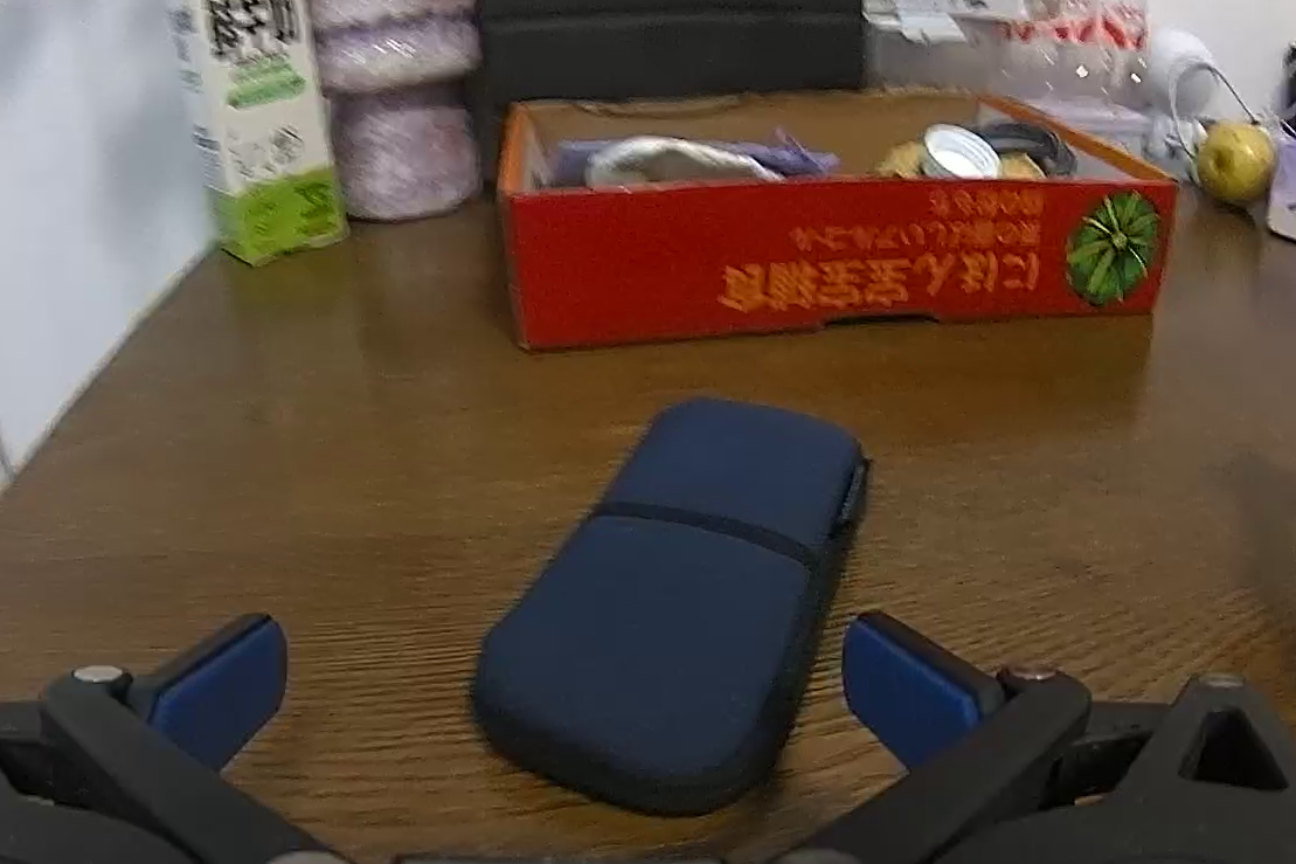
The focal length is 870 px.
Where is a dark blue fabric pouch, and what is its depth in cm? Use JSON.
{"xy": [644, 679], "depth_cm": 18.1}
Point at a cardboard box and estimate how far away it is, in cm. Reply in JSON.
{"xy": [690, 257], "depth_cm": 35.6}
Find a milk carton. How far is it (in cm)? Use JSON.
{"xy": [242, 30], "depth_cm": 46.9}
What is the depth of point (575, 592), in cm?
20.5
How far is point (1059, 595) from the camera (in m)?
0.220
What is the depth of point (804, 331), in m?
0.378
